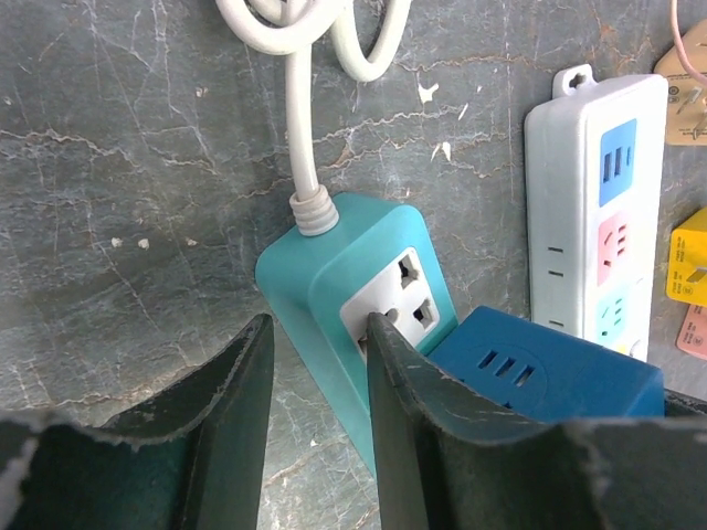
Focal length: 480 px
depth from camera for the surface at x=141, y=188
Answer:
4.9 inches.
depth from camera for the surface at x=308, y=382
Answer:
7.0 inches.
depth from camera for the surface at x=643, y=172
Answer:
9.7 inches.
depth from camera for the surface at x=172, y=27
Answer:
4.8 inches.
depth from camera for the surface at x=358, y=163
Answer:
6.7 inches.
